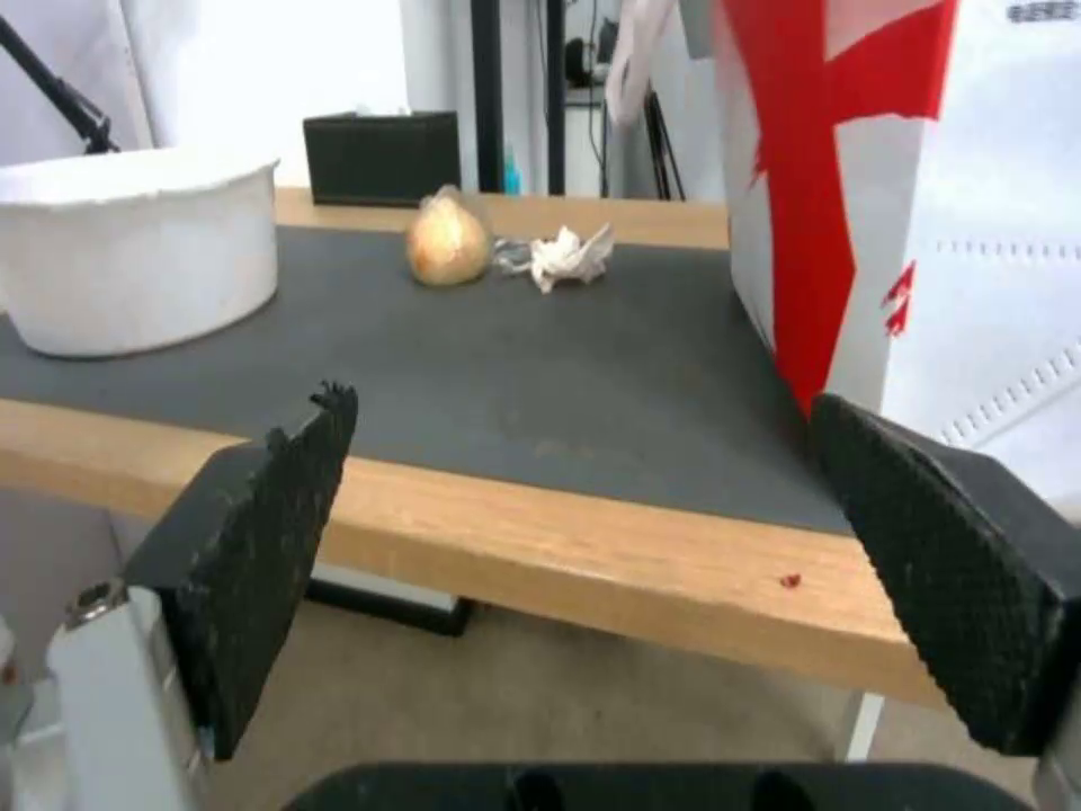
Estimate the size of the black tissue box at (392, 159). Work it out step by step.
True span: about 22.9 cm
Edges: (307, 162), (458, 158)
Span in the image = sqrt((458 - 307)^2 + (162 - 158)^2) = 151 px
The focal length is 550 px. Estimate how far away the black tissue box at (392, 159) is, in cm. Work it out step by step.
Depth = focal length * true span / span in the image = 550 * 22.9 / 151 = 83.4 cm
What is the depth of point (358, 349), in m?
0.435
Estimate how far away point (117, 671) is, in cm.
6.2
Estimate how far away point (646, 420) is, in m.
0.343
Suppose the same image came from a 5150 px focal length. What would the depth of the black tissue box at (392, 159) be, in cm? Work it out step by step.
Depth = focal length * true span / span in the image = 5150 * 22.9 / 151 = 781.0 cm
